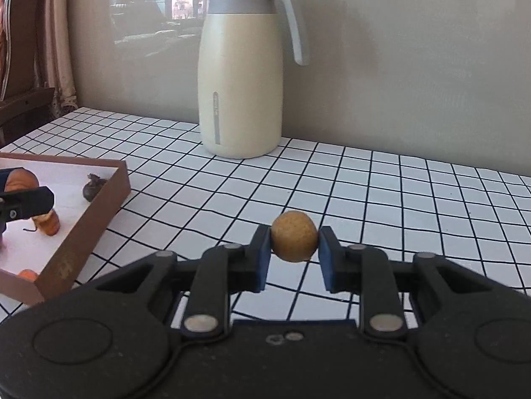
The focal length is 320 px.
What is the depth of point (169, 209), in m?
0.357
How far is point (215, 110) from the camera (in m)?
0.442
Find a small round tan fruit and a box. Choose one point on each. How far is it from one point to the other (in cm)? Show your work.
Small round tan fruit: pixel (294, 235), depth ≈ 13.3 cm
Box: pixel (57, 258), depth ≈ 21.1 cm
Difference in the image plane ≈ 21.7 cm
Depth difference = 21.1 - 13.3 = 7.8 cm
Straight-line distance = √(difference in the image plane² + depth difference²) = √(21.7² + 7.8²) = 23.1 cm
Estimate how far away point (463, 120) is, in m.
0.488
